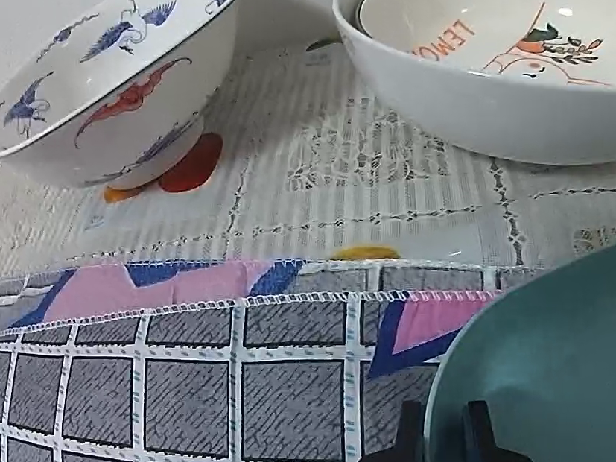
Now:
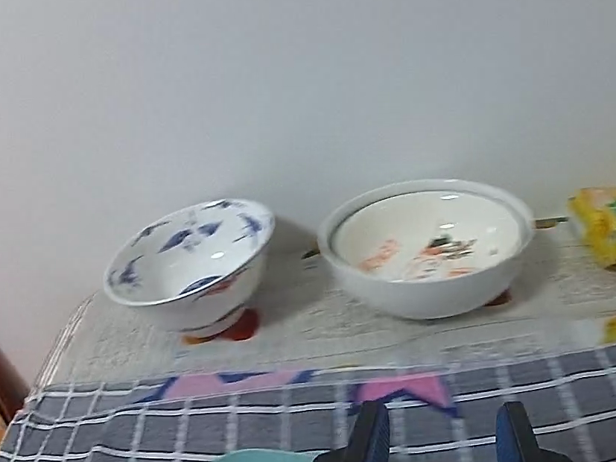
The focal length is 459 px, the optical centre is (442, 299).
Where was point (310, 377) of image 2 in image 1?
[294, 278]
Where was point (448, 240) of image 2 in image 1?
[557, 34]
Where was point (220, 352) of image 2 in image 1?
[147, 216]
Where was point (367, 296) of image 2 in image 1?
[416, 109]
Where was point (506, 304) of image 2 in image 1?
out of view
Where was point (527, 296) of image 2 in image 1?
out of view
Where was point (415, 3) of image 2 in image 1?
out of view
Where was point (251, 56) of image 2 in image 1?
out of view
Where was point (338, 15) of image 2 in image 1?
out of view
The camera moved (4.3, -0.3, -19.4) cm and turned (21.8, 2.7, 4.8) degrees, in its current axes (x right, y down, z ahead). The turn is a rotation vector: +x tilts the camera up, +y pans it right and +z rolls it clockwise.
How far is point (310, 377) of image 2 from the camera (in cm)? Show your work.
In image 1: (294, 278)
Lens distortion: small
With the camera's turn undone = (294, 278) rotated by (-21.8, -2.7, -4.8) degrees = (266, 475)
Parallax in y = 475 - 377 = 98 px
Pixels from centre = 475 - 299 = 176 px
Depth = (focal length × move down - pixels from centre × move ahead) / parallax = (459 × (-0.3) - 176 × (-19.4)) / 98 = (-137.7 - (-3414.4)) / 98 = 3276.7 / 98 = 33.4 cm
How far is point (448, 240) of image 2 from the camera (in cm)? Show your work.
In image 1: (557, 34)
Lens distortion: too large to triangulate
Depth ≈ 49.1 cm
